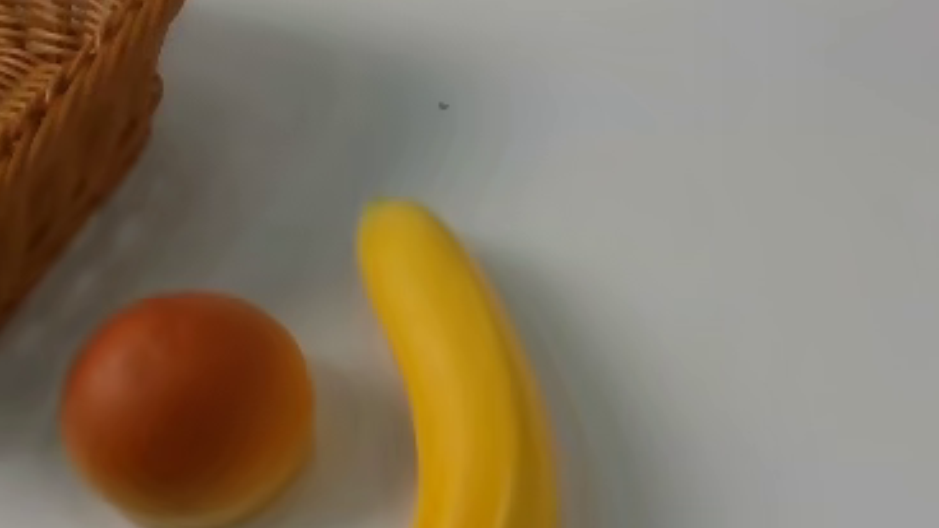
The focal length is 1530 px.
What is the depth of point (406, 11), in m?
0.579
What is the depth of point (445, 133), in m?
0.534
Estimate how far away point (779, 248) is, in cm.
49.2
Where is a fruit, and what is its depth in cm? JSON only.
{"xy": [192, 414], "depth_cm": 40.3}
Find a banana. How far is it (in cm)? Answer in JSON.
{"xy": [447, 516], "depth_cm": 38.5}
